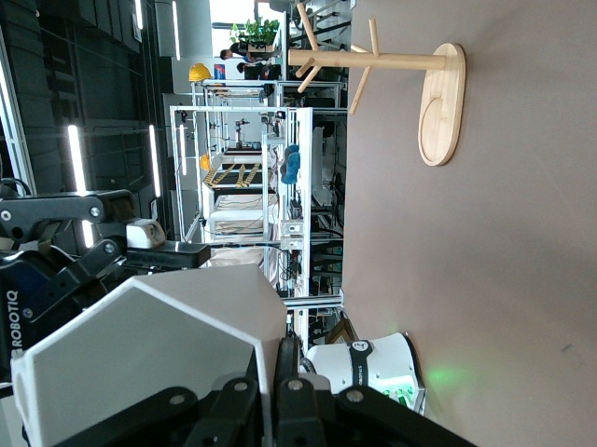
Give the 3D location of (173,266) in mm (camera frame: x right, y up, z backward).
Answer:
(-84, -28, -237)

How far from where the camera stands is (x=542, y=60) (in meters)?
0.448

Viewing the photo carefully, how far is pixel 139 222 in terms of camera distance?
0.226 metres

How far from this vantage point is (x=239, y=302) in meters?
0.155

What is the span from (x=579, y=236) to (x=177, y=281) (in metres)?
0.441

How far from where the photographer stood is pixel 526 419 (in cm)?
48.7

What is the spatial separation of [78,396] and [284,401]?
0.280 ft

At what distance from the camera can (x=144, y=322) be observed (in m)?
0.153

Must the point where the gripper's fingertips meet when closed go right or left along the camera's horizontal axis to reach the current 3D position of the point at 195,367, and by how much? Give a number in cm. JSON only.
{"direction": "left", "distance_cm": 4.1}

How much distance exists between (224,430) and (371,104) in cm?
114.8

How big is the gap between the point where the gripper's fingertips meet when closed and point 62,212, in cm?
16.4

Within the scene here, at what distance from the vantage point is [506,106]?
0.515 meters

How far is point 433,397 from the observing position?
0.753 meters

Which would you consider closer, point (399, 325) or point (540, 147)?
point (540, 147)

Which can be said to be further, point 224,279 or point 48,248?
point 48,248

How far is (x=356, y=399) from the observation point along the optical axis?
10.7cm

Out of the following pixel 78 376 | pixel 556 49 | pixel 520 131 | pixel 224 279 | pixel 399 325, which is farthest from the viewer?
pixel 399 325

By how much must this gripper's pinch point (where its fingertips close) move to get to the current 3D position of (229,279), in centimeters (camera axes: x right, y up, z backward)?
(-2.5, 3.2, -1.7)

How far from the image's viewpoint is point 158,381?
0.165 metres

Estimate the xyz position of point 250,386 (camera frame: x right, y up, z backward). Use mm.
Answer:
(-16, -53, -117)

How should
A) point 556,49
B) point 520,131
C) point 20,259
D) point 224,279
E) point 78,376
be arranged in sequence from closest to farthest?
point 78,376
point 224,279
point 20,259
point 556,49
point 520,131

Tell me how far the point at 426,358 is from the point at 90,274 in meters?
0.739

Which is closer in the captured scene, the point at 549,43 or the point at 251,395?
the point at 251,395

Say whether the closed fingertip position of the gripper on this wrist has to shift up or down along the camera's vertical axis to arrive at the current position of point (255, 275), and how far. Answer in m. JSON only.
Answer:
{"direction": "up", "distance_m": 0.033}

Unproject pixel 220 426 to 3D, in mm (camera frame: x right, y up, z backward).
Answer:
(-20, -51, -90)

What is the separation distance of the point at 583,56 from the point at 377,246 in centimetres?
75.7

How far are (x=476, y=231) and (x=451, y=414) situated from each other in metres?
0.365
